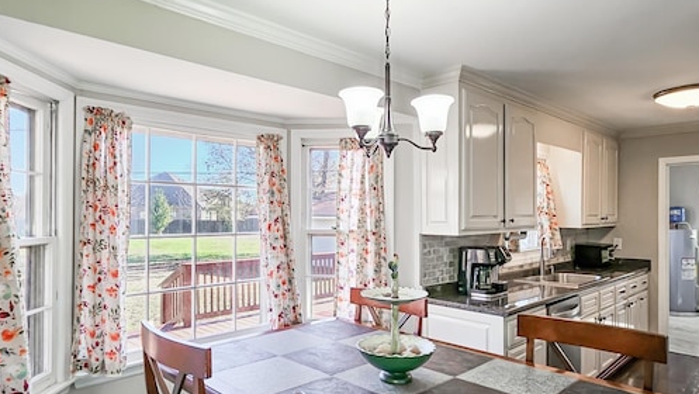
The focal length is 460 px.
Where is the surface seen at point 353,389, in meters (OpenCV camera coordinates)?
(0.01, 0.64, 1.52)

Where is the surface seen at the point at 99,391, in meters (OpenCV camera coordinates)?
(-1.34, 1.04, 2.41)

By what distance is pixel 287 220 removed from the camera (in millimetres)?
3132

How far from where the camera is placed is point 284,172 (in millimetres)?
3172

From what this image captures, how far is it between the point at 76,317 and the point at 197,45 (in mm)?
1498

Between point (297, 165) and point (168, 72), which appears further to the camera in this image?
point (297, 165)

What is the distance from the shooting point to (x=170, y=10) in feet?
6.41

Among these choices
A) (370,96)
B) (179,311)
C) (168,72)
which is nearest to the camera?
(370,96)

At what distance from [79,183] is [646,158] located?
5.28m

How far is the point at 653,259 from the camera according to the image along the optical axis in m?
4.88

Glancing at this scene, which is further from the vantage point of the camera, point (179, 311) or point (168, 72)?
point (179, 311)

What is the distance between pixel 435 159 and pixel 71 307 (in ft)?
7.53

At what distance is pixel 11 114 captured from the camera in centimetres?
212

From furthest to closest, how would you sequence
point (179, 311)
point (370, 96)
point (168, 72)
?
point (179, 311), point (168, 72), point (370, 96)

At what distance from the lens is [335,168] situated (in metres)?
3.31

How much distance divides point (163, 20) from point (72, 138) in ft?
2.92

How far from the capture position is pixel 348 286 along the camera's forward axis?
3.16 m

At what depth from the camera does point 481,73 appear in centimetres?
303

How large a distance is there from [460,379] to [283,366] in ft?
2.19

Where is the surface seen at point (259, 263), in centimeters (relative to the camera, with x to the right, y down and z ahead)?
(-63, 47, 319)

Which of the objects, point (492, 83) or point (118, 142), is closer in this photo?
point (118, 142)

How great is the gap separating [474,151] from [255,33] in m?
1.61

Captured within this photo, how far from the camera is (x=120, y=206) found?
2.46 metres
